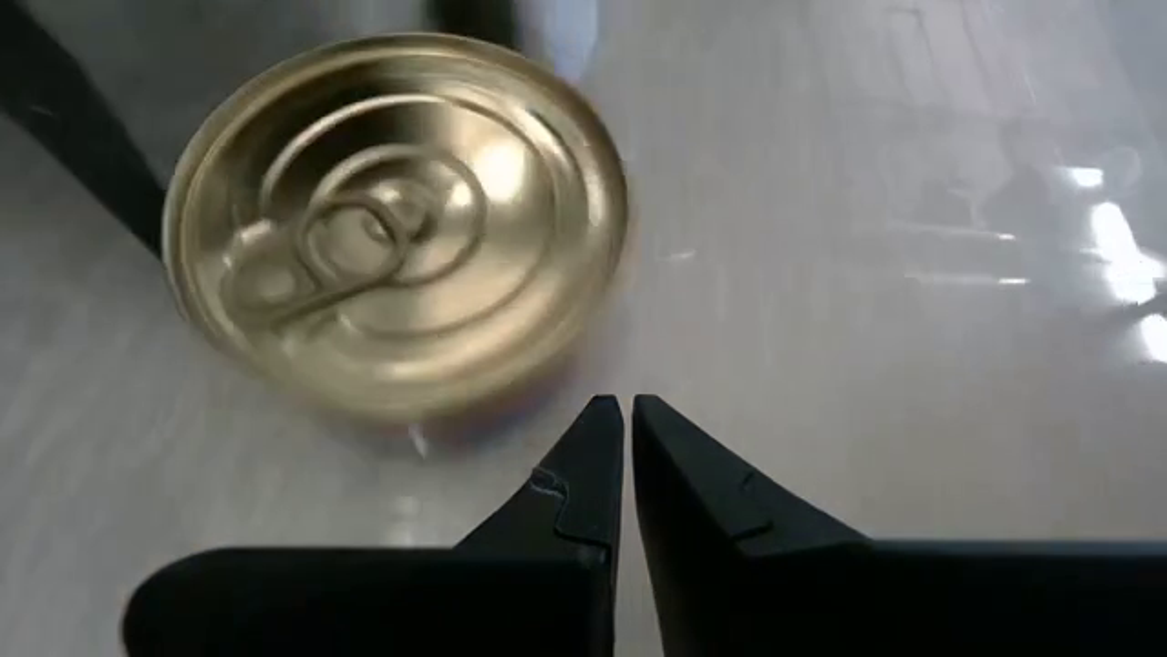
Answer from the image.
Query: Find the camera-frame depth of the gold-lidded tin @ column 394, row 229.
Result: 11.7 centimeters.
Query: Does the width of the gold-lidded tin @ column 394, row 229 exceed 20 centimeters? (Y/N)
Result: N.
